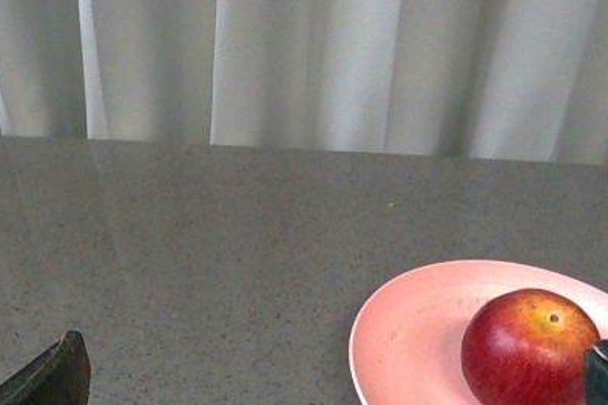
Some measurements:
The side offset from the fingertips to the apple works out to 5 inches to the right.
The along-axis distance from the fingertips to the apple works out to 8 inches.
